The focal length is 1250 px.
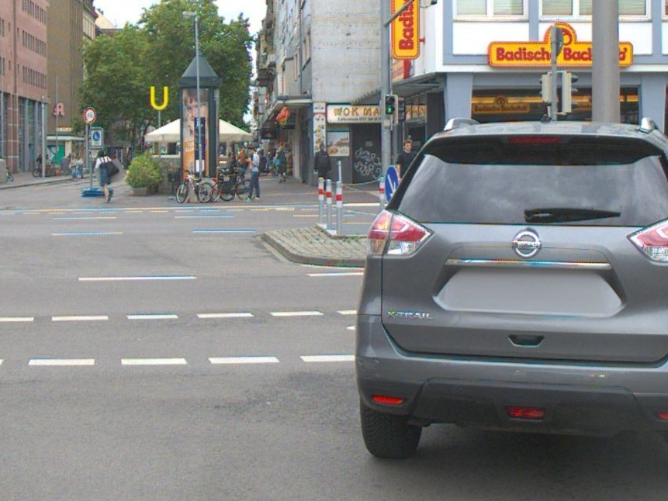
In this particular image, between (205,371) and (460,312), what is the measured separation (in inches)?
150

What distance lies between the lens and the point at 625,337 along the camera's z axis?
210 inches

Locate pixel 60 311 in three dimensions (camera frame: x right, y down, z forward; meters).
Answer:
(-2.76, 0.58, 12.68)

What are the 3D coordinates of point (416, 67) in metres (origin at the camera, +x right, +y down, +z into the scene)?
(2.82, -5.99, 42.79)

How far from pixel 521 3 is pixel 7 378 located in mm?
31924

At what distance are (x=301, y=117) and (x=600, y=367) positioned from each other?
171ft

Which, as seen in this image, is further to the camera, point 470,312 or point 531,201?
point 531,201

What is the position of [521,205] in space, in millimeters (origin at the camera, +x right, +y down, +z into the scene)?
(1118, -257, 7477)

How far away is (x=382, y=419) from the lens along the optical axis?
18.6 ft

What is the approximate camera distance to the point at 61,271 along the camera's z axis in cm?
1734

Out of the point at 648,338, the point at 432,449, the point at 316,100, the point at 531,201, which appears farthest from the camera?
the point at 316,100

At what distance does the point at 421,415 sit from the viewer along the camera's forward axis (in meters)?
5.59

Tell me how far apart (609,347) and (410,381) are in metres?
0.88

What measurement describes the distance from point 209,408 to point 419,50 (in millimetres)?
33748

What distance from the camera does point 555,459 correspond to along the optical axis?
20.9ft

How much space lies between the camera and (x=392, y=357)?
560 cm

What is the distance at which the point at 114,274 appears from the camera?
55.5ft

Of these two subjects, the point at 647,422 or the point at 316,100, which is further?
the point at 316,100

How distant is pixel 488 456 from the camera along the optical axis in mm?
6324

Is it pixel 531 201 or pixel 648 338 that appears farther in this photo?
pixel 531 201

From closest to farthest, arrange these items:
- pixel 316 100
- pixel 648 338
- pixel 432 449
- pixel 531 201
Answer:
pixel 648 338 < pixel 432 449 < pixel 531 201 < pixel 316 100

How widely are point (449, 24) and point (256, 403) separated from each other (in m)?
31.5

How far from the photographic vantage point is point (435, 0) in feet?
126
